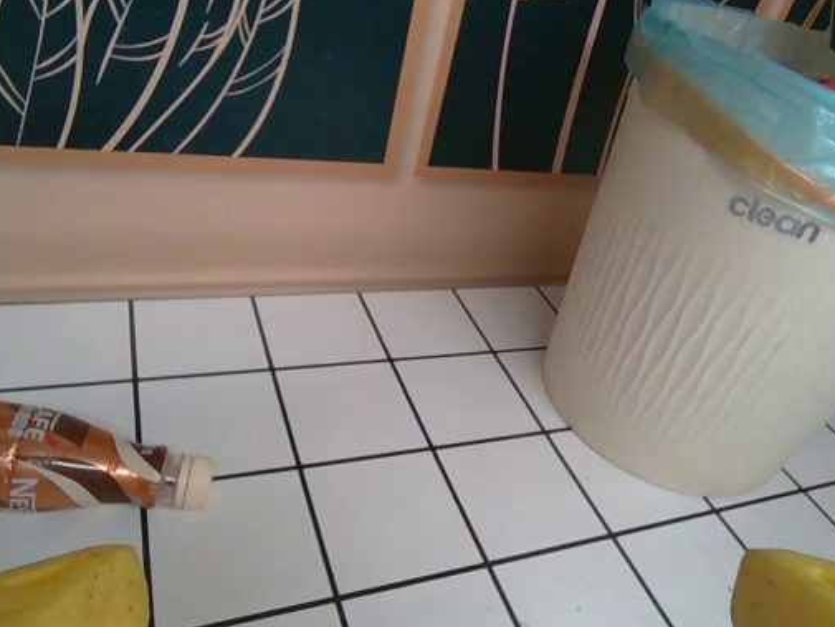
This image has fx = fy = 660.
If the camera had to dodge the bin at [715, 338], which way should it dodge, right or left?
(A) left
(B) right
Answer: A
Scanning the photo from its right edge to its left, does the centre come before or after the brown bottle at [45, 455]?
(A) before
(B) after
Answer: A
